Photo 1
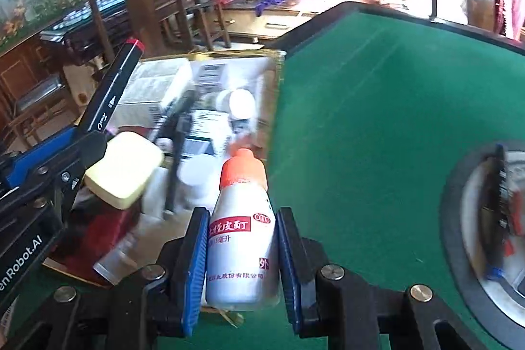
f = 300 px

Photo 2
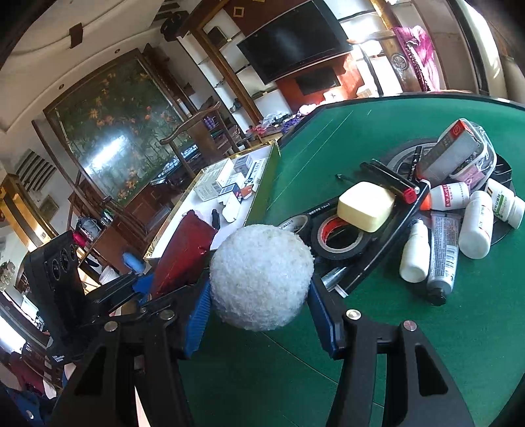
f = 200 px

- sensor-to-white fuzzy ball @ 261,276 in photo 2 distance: 9.5 centimeters.
